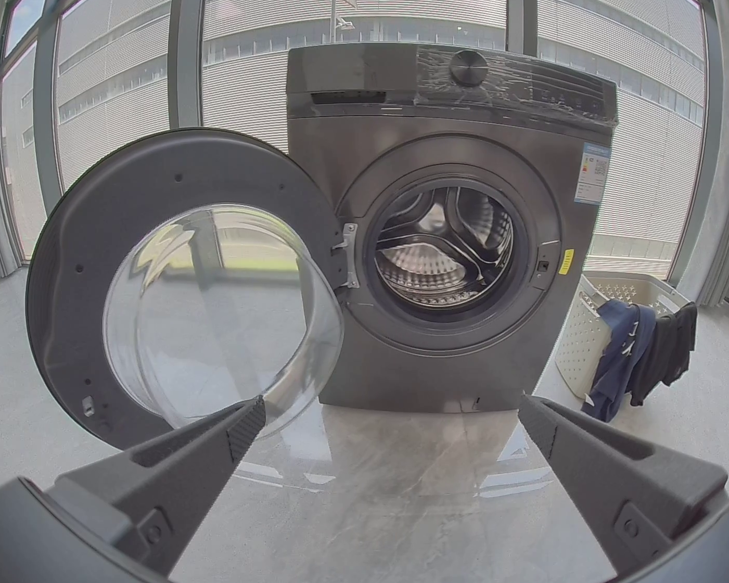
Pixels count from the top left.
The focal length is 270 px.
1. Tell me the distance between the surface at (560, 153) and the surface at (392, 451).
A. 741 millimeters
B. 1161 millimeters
A
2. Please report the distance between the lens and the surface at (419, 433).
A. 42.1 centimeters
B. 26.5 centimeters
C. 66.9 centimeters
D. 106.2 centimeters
C
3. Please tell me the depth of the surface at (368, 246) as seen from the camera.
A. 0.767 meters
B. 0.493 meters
B
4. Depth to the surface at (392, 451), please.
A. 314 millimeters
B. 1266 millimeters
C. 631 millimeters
C
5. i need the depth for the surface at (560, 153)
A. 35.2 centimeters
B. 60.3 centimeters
A
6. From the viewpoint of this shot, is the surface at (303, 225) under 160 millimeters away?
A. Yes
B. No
B
